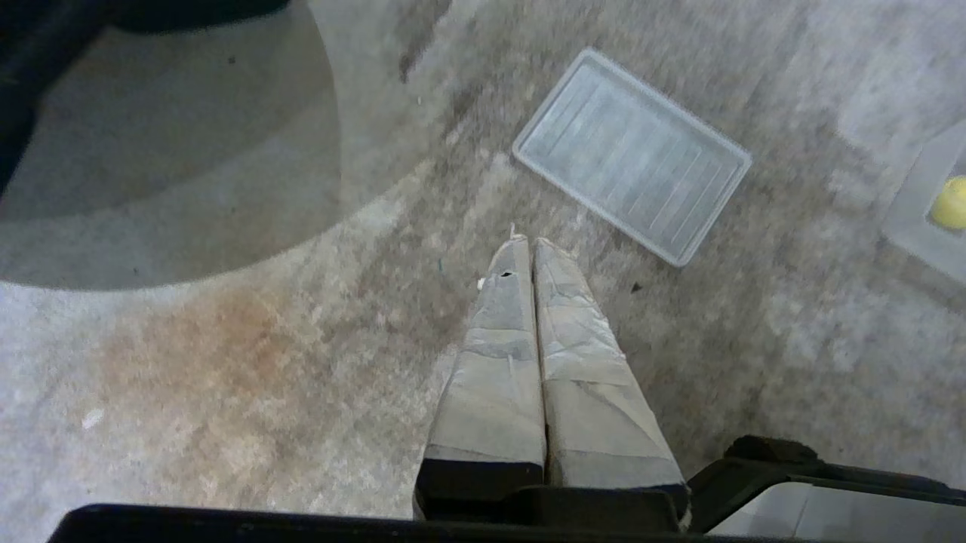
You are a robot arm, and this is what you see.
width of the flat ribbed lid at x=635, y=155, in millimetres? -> I'd put it at 188 millimetres.
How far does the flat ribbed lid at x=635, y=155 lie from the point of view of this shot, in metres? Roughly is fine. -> The flat ribbed lid at x=635, y=155 sits about 0.64 metres away.
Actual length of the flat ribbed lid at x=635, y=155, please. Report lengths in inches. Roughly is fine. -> around 11 inches
